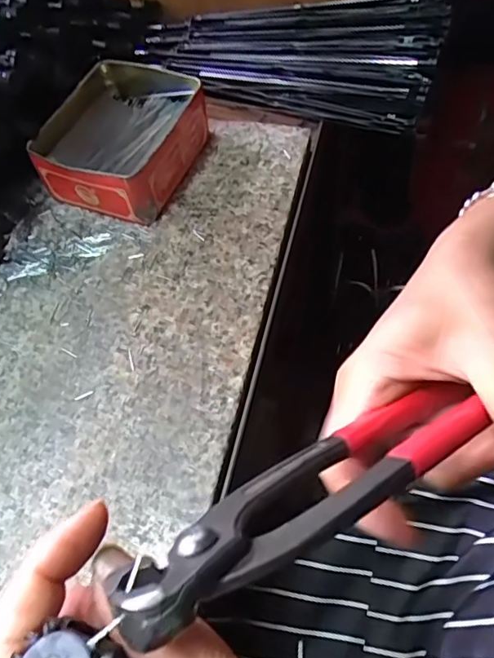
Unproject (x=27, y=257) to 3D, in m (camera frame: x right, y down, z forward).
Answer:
(-0.164, -0.054, 0.402)

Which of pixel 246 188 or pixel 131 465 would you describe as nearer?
pixel 131 465

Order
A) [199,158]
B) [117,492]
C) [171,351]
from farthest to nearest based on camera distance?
[199,158] > [171,351] > [117,492]

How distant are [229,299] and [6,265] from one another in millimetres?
173

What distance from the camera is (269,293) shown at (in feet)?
1.21

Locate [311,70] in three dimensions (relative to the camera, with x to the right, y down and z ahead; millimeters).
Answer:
(55, -220, 457)

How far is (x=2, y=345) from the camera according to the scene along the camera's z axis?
365mm

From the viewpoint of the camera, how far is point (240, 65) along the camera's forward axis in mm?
484

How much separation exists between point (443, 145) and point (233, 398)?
1075 mm

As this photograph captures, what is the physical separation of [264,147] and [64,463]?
28.8 centimetres

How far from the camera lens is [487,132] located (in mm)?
1135

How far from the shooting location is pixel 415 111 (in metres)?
0.44

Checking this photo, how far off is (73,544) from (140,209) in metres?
0.30

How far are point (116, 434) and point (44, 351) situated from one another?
0.08m

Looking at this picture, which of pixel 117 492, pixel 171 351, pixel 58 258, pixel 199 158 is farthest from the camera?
pixel 199 158

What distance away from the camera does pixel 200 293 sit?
37.3cm

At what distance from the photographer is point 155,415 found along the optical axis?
0.33m

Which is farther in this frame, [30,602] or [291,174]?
[291,174]

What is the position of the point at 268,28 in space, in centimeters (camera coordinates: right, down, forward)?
(2.0, -27.7, 49.6)

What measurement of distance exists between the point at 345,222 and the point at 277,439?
45.9cm

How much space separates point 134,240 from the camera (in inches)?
15.85

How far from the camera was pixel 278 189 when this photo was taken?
1.367 ft

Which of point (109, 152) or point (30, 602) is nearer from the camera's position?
point (30, 602)
